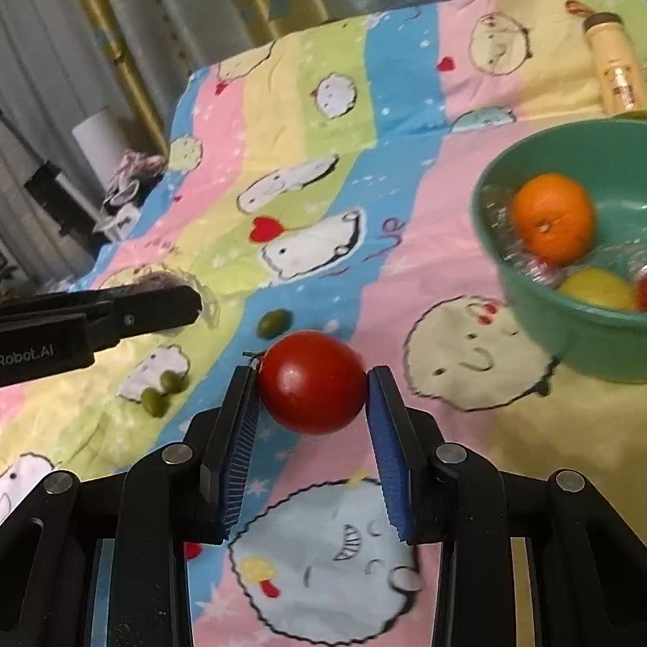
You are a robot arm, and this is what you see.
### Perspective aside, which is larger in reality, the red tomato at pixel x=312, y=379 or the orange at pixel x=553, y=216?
the orange

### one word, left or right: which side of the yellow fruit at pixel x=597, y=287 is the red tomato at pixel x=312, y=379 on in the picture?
left

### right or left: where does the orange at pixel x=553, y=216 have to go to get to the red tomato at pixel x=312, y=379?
left

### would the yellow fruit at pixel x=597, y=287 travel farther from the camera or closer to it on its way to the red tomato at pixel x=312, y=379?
closer

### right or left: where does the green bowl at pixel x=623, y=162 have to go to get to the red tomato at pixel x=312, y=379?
left

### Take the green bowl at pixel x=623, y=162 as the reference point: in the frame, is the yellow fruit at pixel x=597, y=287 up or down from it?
down

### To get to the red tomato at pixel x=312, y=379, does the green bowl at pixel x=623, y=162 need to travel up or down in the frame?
down

